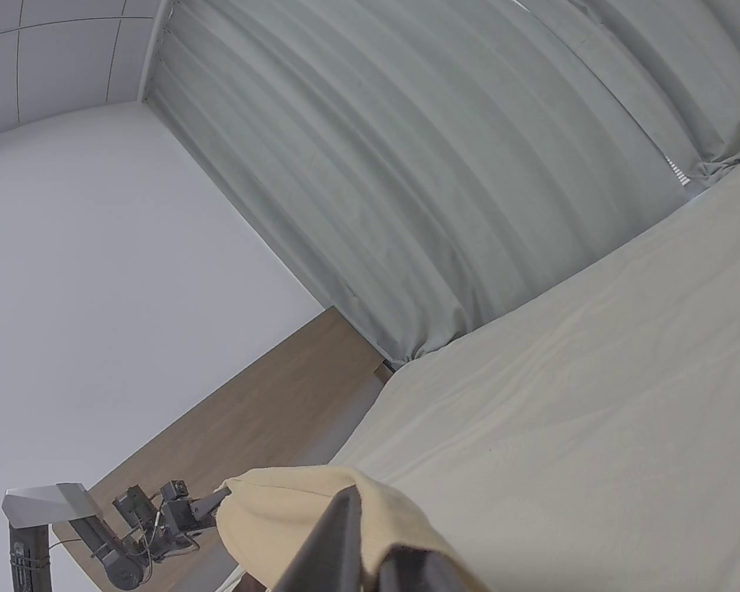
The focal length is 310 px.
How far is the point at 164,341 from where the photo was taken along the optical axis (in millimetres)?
1078

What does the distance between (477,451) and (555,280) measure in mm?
747

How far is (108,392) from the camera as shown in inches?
33.37

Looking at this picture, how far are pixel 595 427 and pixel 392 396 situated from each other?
907 mm

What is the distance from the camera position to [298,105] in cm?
118.4

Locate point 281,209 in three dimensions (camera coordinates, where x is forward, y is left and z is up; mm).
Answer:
(1506, 444, 441)

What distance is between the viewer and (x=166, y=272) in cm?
123.8

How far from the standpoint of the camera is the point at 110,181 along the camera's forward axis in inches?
50.73

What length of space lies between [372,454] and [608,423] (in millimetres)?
671

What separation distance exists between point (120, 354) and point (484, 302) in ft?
4.732

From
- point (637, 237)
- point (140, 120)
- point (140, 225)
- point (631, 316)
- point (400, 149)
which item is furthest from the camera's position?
point (140, 120)

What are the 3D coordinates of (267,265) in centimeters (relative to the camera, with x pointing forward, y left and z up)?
(158.7, 54.3, 16.5)

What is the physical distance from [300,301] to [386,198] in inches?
27.98

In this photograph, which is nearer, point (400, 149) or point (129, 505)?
point (129, 505)

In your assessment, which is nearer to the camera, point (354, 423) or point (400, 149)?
point (400, 149)

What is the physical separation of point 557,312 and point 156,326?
1445 mm

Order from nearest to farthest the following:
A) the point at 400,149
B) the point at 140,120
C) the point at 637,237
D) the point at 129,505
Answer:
the point at 129,505 < the point at 637,237 < the point at 400,149 < the point at 140,120

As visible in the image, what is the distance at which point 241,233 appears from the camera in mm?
1596

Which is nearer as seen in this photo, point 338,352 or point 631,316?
point 631,316

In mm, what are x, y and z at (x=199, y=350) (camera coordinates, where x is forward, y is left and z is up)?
(1141, 700, -214)

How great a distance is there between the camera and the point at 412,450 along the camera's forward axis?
0.714 meters

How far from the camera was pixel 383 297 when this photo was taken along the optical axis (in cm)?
144.3

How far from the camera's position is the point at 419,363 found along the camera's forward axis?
1.354 meters
